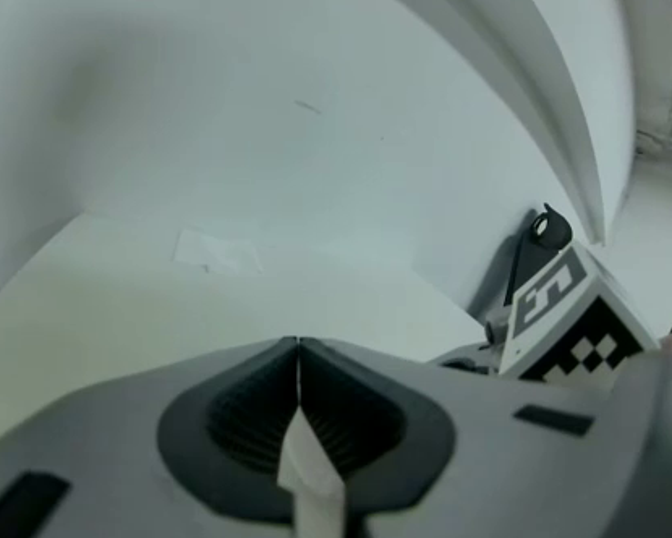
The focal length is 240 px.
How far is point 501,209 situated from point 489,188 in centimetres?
14.9

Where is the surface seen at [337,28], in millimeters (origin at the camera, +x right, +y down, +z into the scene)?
(16, -397, 288)

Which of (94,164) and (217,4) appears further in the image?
(94,164)

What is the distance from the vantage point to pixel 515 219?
89.1 centimetres

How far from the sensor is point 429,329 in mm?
448

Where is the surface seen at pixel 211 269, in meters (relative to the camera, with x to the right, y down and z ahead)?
(-0.181, 0.006, 0.332)

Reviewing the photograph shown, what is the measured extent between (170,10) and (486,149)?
2.623ft

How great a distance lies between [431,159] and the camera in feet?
1.727

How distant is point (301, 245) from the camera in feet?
1.609

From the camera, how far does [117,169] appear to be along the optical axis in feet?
0.870

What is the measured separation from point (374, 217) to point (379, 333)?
0.261m

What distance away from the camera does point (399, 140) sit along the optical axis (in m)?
0.460

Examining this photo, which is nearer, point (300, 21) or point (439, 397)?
point (439, 397)

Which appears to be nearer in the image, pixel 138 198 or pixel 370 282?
pixel 138 198

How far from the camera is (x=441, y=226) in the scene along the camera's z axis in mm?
664

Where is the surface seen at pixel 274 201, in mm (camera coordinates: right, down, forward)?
(-110, -119, 415)

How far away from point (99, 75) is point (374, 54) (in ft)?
1.524

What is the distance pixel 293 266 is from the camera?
1.430 ft

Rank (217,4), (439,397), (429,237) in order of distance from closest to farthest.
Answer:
(439,397)
(217,4)
(429,237)

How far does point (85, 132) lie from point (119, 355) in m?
0.330

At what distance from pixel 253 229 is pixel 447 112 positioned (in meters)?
0.512

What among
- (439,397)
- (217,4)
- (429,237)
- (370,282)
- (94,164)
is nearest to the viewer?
(439,397)

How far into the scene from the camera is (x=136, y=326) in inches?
8.07
